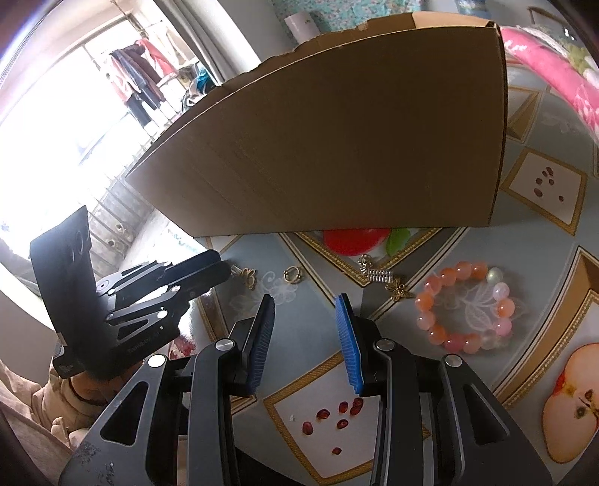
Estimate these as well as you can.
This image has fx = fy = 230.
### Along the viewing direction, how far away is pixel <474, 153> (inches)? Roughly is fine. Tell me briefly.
Pixel <474, 153> is at a depth of 3 inches.

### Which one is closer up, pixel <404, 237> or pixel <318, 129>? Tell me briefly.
Measured from the camera, the closer of pixel <404, 237> and pixel <318, 129> is pixel <318, 129>.

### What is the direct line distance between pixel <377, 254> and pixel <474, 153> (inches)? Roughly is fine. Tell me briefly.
Pixel <377, 254> and pixel <474, 153> sit about 3 inches from each other.

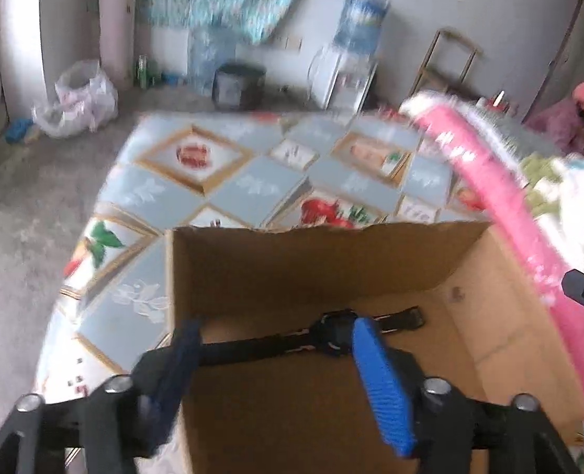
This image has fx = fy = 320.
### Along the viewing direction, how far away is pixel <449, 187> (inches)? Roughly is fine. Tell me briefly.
Pixel <449, 187> is at a depth of 22 inches.

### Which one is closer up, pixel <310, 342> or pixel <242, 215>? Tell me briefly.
Measured from the camera, the closer of pixel <310, 342> and pixel <242, 215> is pixel <310, 342>.

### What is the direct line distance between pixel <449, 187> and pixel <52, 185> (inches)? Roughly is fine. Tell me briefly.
Pixel <449, 187> and pixel <52, 185> sit about 50 inches from each other.

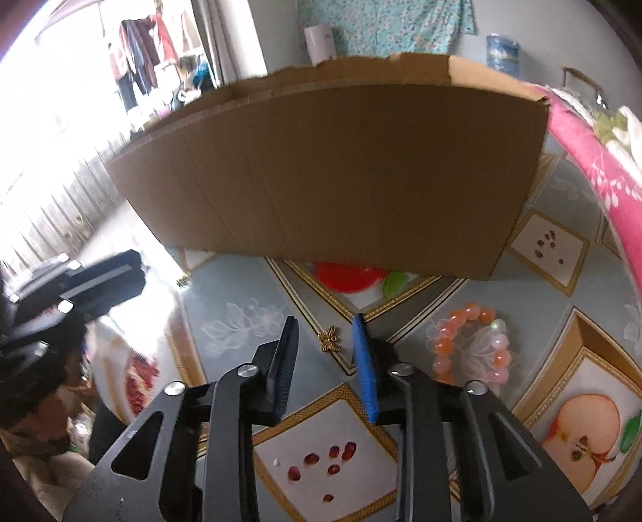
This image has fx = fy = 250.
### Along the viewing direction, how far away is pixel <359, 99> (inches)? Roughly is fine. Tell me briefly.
Pixel <359, 99> is at a depth of 3 inches.

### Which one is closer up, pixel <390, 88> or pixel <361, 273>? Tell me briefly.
Measured from the camera, the closer of pixel <390, 88> and pixel <361, 273> is pixel <390, 88>.

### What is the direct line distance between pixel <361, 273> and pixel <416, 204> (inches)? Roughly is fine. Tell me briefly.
Pixel <361, 273> and pixel <416, 204> sit about 3 inches from each other.

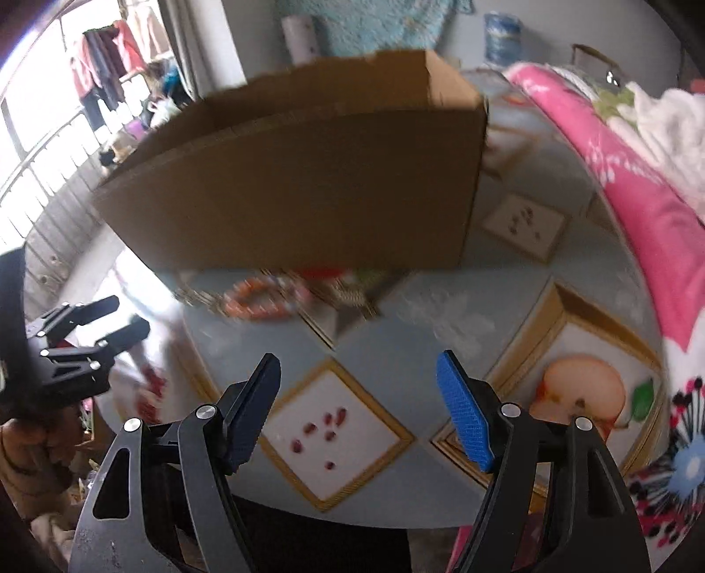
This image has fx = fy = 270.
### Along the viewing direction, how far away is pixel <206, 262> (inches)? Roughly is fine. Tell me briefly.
Pixel <206, 262> is at a depth of 7 inches.

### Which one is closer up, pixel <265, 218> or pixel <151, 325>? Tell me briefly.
Measured from the camera, the closer of pixel <265, 218> and pixel <151, 325> is pixel <265, 218>.

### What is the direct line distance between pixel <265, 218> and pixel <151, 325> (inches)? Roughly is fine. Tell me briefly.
Pixel <265, 218> and pixel <151, 325> sit about 6 inches from each other.

